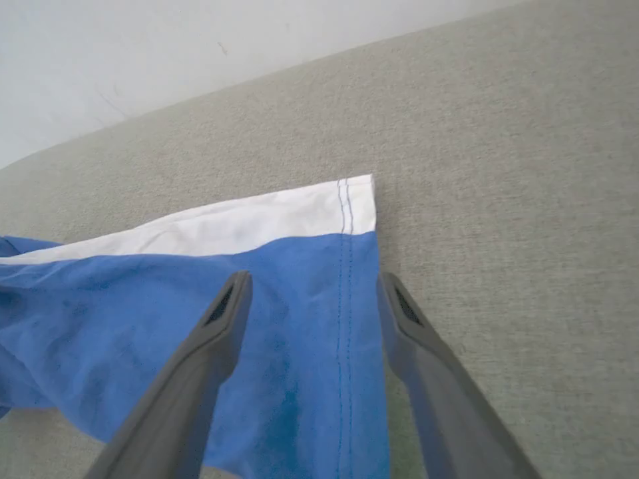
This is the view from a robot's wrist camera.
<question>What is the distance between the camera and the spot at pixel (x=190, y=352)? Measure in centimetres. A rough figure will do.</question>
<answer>7 centimetres.</answer>
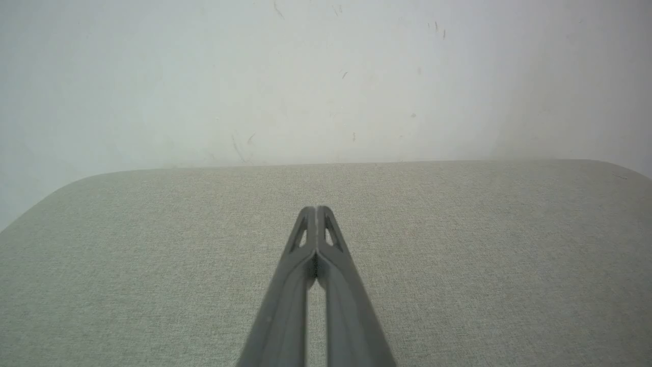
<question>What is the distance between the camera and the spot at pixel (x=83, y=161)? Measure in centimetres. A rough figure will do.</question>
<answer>57 centimetres.</answer>
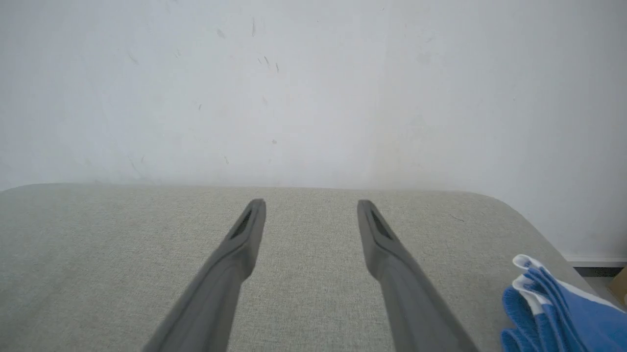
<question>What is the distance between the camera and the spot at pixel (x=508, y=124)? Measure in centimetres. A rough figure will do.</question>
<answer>45 centimetres.</answer>
